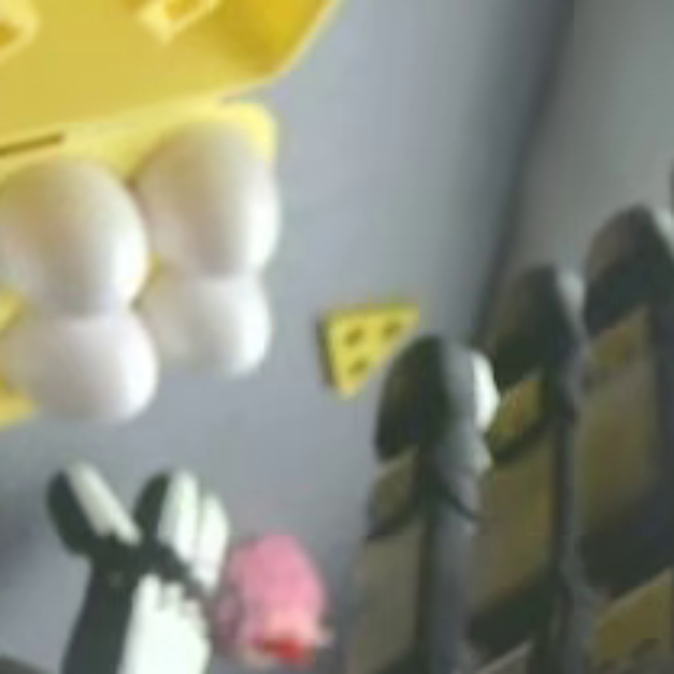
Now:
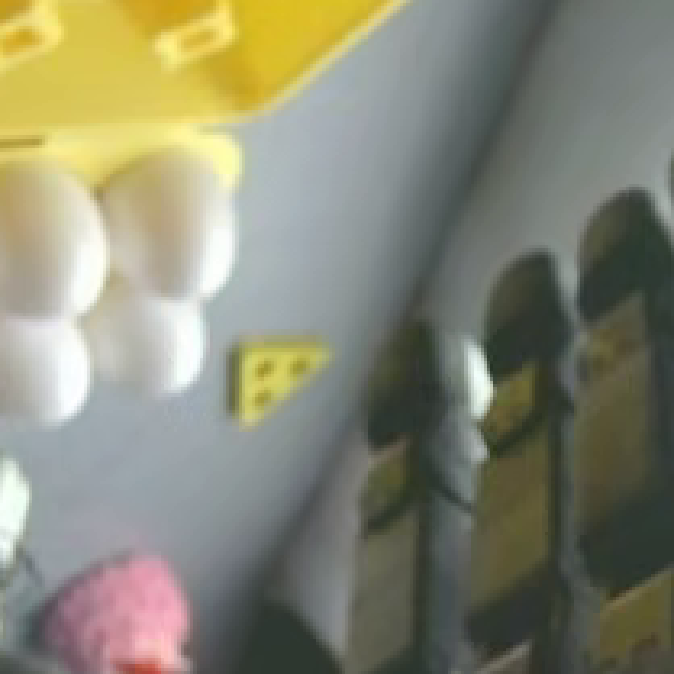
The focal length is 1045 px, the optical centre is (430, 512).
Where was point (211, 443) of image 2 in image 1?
[313, 417]
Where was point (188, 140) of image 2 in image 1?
[213, 113]
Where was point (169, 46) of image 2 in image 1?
[156, 16]
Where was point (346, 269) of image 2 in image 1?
[422, 221]
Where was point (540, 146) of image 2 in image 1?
[605, 57]
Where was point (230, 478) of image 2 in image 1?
[342, 451]
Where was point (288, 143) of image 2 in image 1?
[332, 99]
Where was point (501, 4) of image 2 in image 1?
out of view
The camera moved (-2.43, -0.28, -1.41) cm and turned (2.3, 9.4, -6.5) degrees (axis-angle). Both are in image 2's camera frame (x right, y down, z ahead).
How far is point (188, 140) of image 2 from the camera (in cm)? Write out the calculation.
In image 1: (213, 113)
Lens distortion: small
Corrected for the turn = (213, 113) rotated by (-2.3, -9.4, 6.5) degrees = (78, 111)
Disparity in x = 78 − 188 = -110 px
Pixels from centre = 78 − 430 = -352 px
Depth = (focal length × move right − pixels from centre × move ahead) ÷ disparity = (1045 × (-2.43) − (-352) × (-1.41)) ÷ (-110) = (-2539.35 − 496.32) ÷ (-110) = -3035.67 ÷ (-110) = 27.6 cm
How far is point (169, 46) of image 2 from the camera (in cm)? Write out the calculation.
In image 1: (156, 16)
Lens distortion: small
Corrected for the turn = (156, 16) rotated by (-2.3, -9.4, 6.5) degrees = (30, 3)
Disparity in x = 30 − 169 = -139 px
Pixels from centre = 30 − 430 = -400 px
Depth = (focal length × move right − pixels from centre × move ahead) ÷ disparity = (1045 × (-2.43) − (-400) × (-1.41)) ÷ (-139) = (-2539.35 − 564) ÷ (-139) = -3103.35 ÷ (-139) = 22.3 cm
